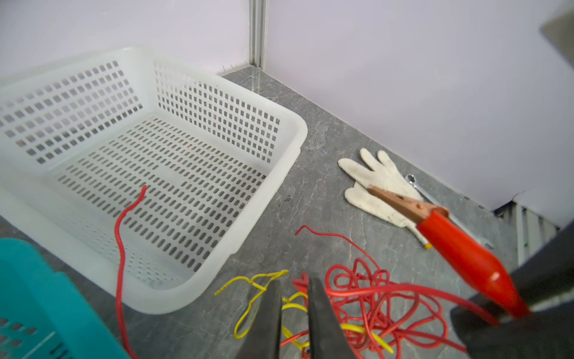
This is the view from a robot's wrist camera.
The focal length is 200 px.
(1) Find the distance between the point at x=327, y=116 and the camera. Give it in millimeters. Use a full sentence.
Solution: In camera coordinates, the point at x=327, y=116 has a depth of 495 mm.
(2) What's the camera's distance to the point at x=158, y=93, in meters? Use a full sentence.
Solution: The point at x=158, y=93 sits 0.374 m from the camera.
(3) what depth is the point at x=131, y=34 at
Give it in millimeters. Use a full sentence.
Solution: The depth of the point at x=131, y=34 is 378 mm.
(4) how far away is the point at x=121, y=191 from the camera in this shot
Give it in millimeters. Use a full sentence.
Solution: Along the camera's viewing axis, the point at x=121, y=191 is 288 mm out.
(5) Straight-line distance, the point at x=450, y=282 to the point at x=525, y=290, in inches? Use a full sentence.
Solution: Going straight from the point at x=450, y=282 to the point at x=525, y=290 covers 11.3 in.
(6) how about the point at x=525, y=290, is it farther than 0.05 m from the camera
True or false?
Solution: True.
